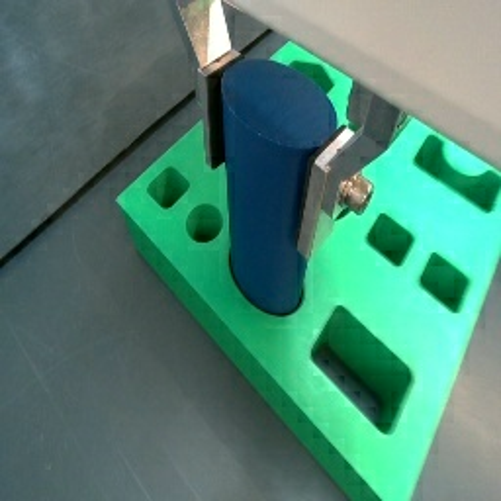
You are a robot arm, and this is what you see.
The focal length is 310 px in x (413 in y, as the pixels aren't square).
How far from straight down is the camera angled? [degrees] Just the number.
34
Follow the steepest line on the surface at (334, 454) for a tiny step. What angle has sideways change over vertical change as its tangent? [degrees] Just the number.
1
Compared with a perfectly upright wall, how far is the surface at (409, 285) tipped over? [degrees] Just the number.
90
